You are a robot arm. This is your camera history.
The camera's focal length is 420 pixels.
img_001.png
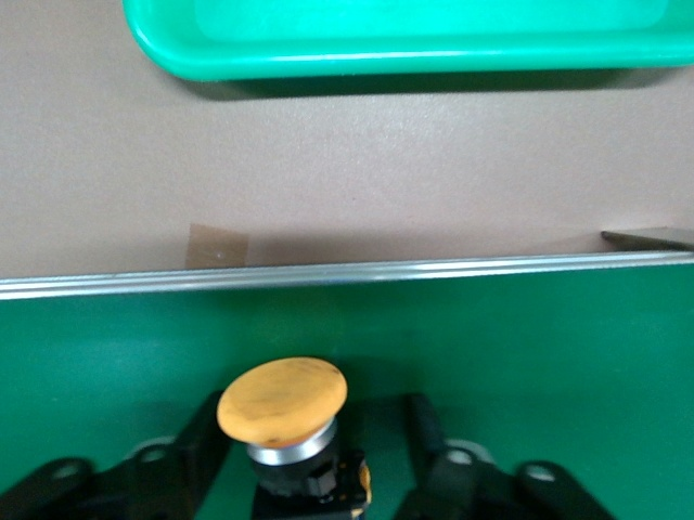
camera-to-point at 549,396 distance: 14.4cm
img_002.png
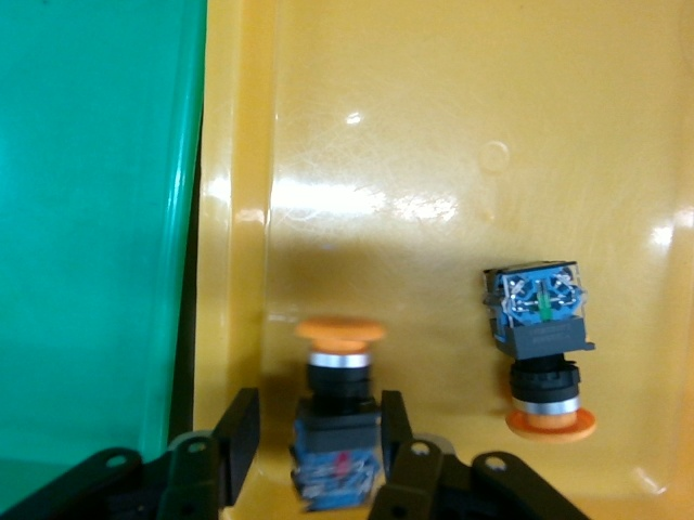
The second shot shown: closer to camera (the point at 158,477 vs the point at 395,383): the point at 158,477
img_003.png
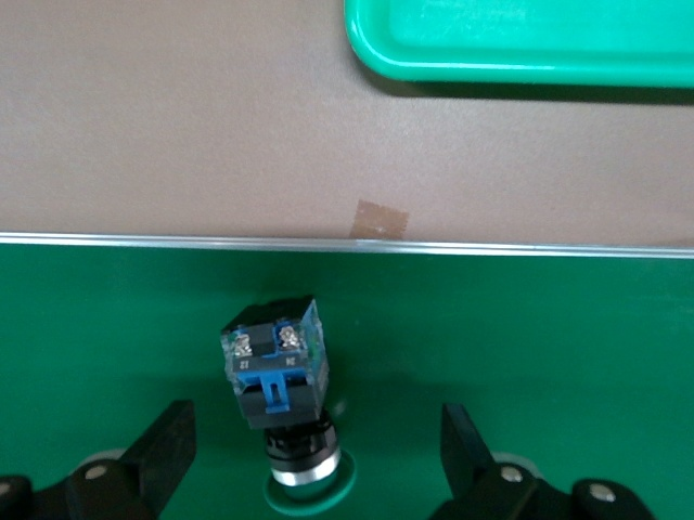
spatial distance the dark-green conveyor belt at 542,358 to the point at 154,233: 21.7cm
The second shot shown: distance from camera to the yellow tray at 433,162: 20.4cm
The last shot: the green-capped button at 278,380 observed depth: 14.4cm
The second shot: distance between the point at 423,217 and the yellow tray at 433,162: 2.7cm
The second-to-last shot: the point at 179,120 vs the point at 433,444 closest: the point at 433,444
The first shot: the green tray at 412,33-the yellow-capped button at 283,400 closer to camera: the yellow-capped button
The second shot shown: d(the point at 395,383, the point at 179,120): 16.1cm
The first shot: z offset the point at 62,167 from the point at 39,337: 5.9cm
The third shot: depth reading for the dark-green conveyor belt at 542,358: 17.4cm
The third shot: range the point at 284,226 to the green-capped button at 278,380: 11.6cm
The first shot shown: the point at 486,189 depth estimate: 20.2cm
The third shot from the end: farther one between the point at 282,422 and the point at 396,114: the point at 396,114
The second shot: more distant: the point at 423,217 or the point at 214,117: the point at 423,217
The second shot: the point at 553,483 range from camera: 21.8cm
